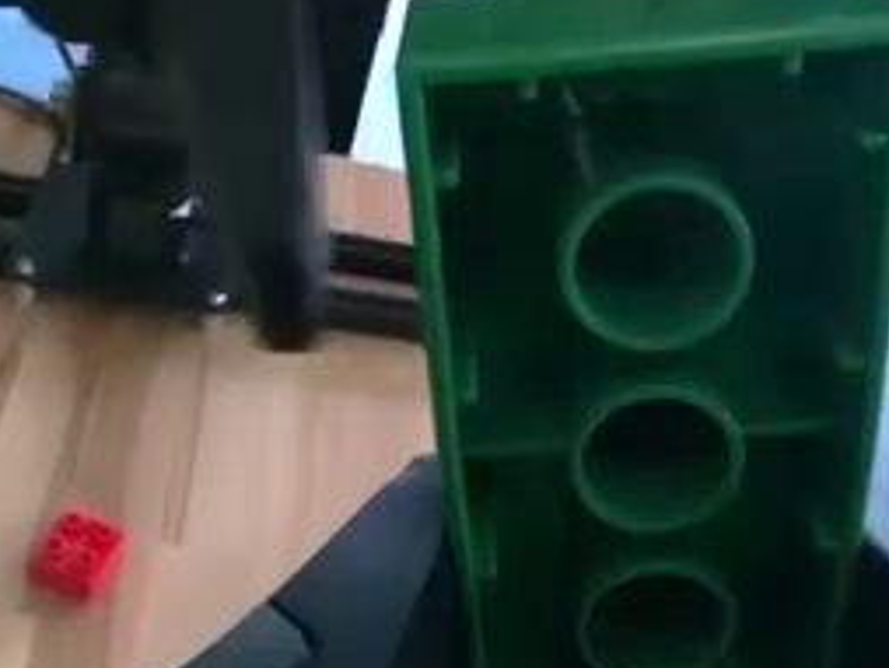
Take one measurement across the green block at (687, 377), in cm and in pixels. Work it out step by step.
Physical size ≈ 3.2 cm
Edge pixels: (434, 392), (878, 367)
Apparent size = √((878 - 434)² + (392 - 367)²) = 445 px
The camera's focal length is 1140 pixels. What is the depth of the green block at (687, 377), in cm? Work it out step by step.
Distance from the camera = focal length · physical size / apparent size = 1140 · 3.2 / 445 = 8.2 cm
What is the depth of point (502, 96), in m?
0.079
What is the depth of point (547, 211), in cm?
8.3
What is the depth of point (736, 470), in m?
0.084
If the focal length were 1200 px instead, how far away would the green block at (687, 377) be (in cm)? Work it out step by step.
Distance from the camera = focal length · physical size / apparent size = 1200 · 3.2 / 445 = 8.6 cm
